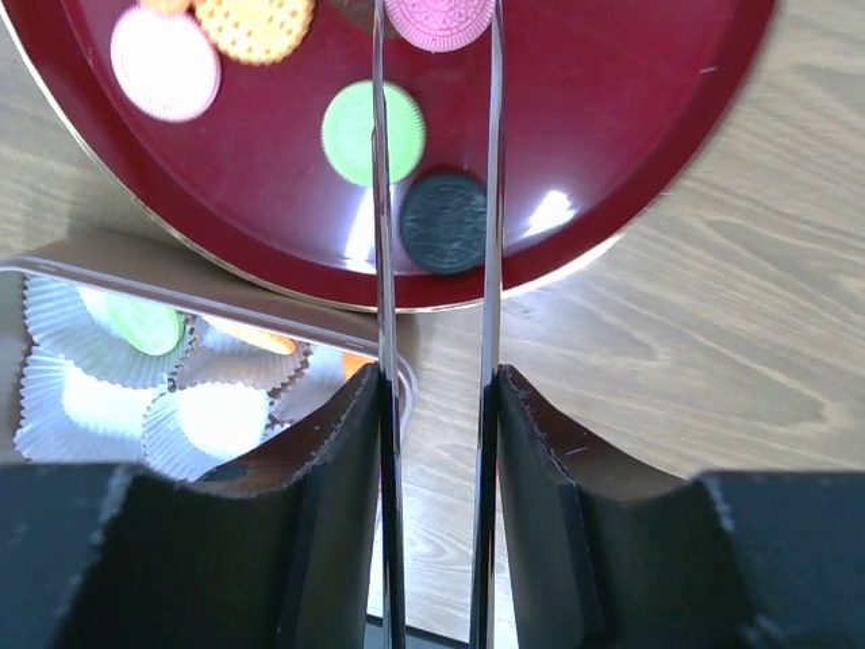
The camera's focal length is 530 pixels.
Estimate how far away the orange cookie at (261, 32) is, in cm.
21.2
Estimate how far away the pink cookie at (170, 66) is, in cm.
21.7
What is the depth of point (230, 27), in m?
0.21
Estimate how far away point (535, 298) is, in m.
0.26
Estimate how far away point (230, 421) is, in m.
0.27
